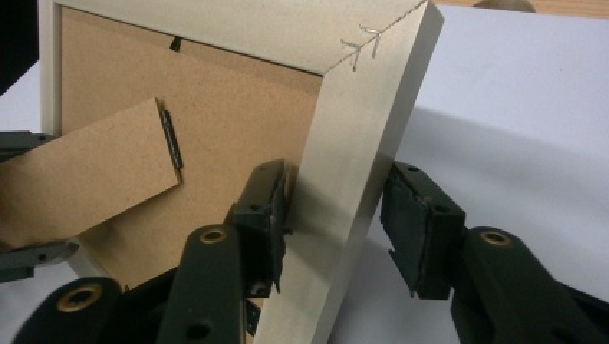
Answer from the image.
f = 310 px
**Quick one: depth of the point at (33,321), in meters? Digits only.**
0.048

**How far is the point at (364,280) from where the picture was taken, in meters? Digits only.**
0.174

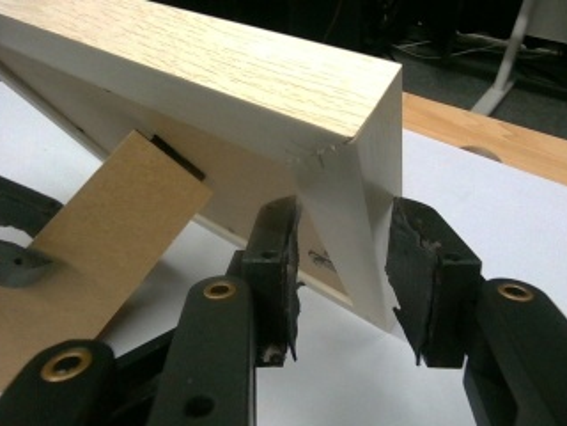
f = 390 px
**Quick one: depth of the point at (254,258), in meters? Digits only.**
0.075

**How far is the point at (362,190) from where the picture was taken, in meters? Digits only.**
0.085

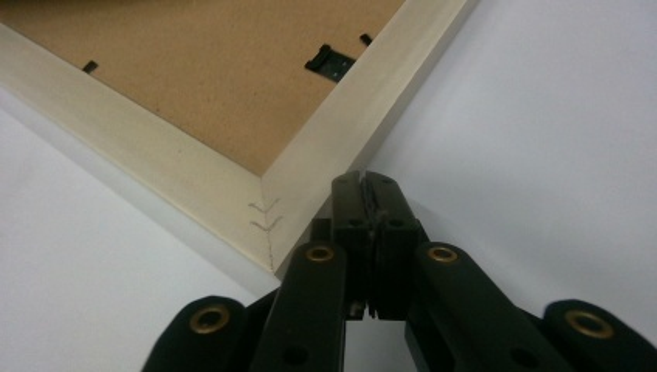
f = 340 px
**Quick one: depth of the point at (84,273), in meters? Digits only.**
0.119

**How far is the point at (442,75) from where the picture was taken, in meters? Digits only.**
0.146

